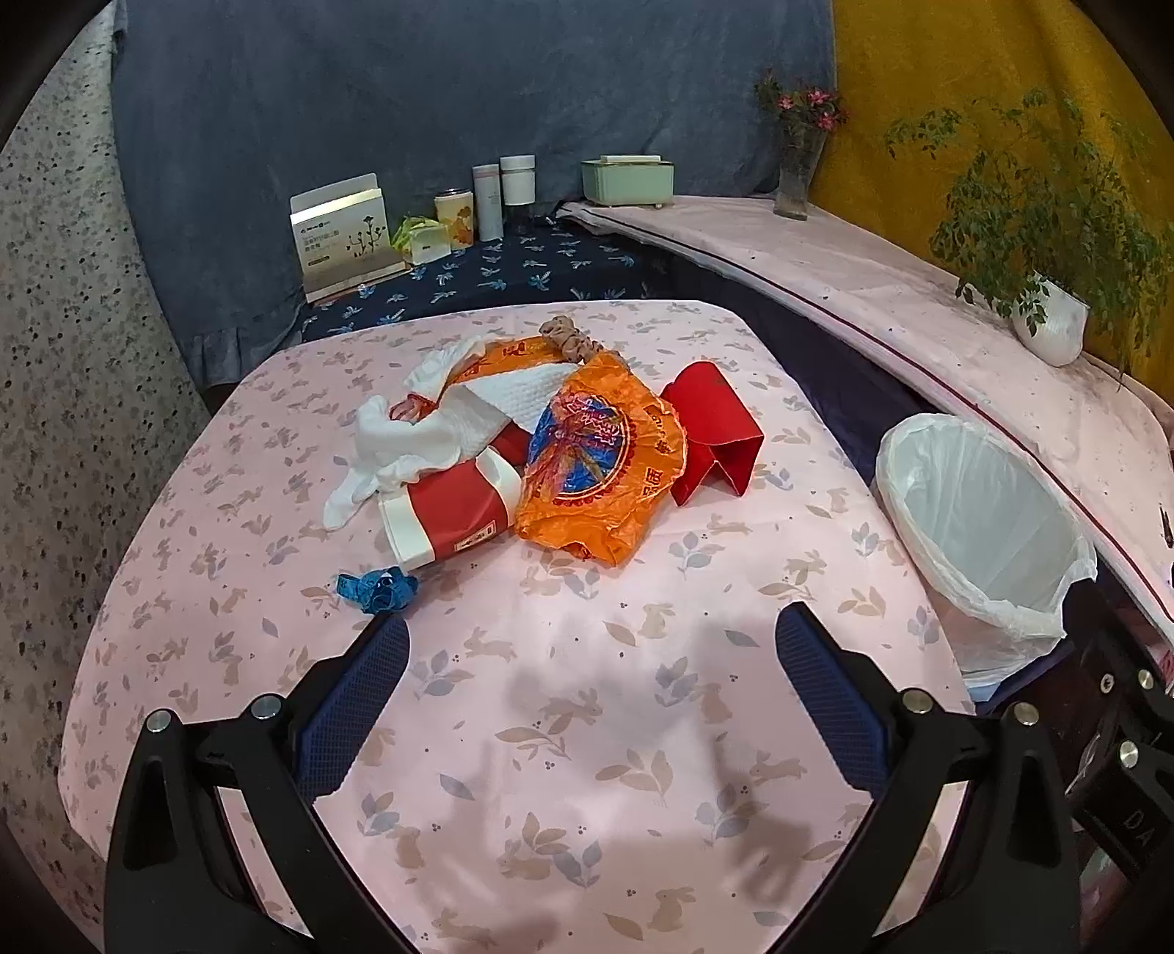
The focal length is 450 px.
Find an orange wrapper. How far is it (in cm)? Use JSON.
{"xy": [609, 445], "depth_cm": 27.2}
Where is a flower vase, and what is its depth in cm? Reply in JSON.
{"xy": [805, 144], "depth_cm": 84.6}
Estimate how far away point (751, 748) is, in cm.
18.1
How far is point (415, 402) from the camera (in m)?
0.317
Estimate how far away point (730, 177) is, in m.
1.066
